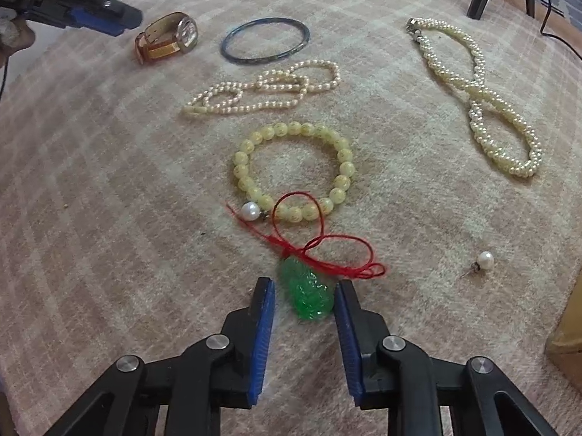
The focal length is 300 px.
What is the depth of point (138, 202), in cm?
15.0
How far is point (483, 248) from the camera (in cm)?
12.3
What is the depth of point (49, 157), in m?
0.181
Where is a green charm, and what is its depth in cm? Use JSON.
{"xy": [311, 300], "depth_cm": 11.8}
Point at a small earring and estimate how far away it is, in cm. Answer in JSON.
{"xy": [484, 264], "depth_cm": 11.6}
